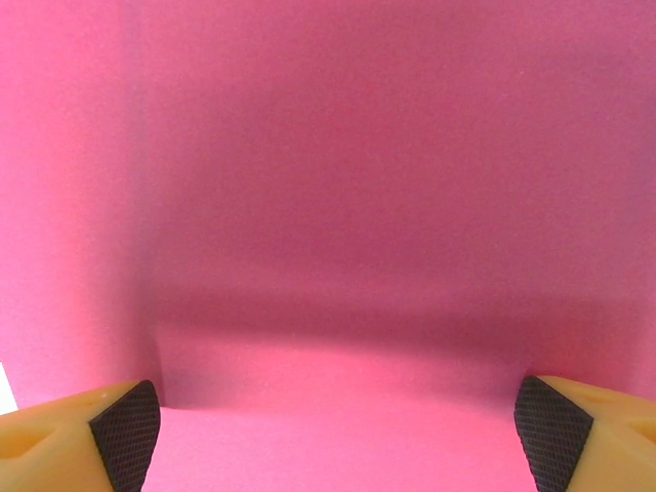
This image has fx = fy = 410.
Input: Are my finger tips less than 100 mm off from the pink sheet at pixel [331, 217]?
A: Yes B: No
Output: A
